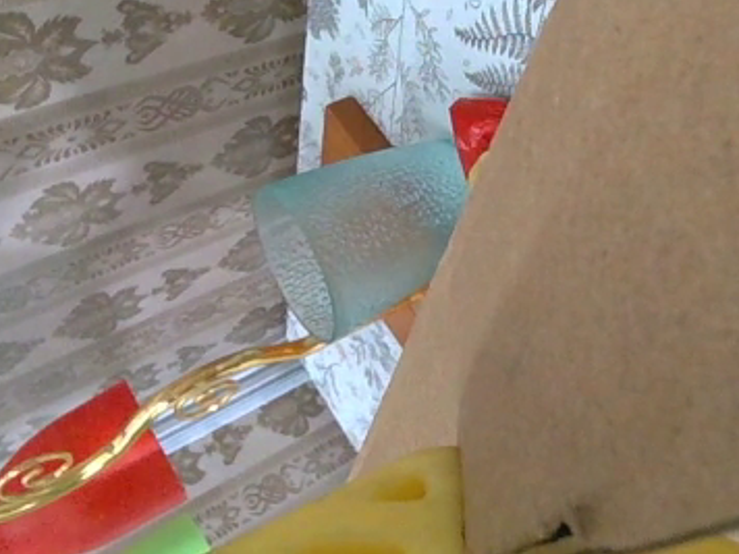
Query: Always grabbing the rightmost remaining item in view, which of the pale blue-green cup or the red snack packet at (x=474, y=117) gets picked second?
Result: the pale blue-green cup
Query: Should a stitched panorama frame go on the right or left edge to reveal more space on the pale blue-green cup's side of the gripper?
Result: left
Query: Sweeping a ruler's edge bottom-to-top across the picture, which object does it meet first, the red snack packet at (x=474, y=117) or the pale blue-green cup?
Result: the pale blue-green cup
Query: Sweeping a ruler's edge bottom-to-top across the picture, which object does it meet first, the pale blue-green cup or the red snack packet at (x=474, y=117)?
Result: the pale blue-green cup
